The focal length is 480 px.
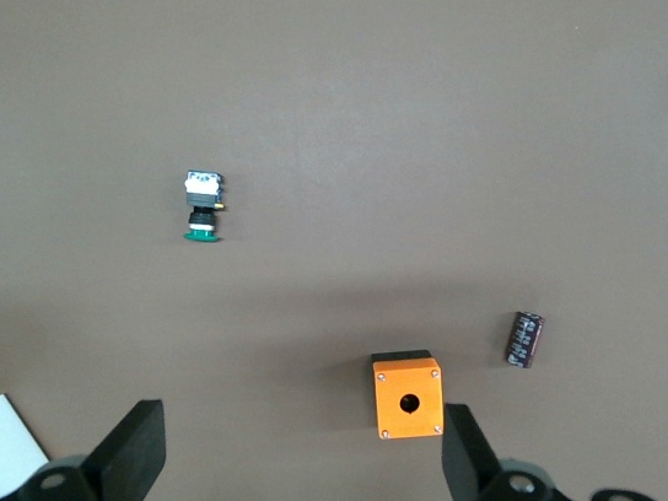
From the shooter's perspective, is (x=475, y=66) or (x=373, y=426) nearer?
(x=475, y=66)

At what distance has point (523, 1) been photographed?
535 millimetres

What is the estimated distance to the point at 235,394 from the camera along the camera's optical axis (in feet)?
1.93

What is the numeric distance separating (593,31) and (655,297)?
32.7cm

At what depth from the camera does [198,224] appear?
53.8cm

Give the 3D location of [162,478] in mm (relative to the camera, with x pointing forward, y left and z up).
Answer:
(602, 216, -287)

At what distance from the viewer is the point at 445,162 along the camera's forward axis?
556 millimetres

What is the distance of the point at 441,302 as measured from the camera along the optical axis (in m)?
0.57

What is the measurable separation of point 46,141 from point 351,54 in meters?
0.37

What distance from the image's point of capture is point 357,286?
57.3 cm

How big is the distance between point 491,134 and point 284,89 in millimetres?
248

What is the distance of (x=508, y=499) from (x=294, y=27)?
1.785 feet

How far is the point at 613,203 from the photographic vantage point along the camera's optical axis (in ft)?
1.84

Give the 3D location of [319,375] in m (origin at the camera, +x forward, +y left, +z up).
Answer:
(0.586, 0.017, -0.153)

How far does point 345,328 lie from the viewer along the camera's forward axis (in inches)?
22.80

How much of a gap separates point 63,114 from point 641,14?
2.239 feet

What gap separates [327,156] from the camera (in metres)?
0.56

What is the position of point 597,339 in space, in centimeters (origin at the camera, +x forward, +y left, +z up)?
(57.9, -32.4, -11.0)

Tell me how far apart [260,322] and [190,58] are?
12.62 inches

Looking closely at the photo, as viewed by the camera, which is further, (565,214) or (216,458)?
(216,458)
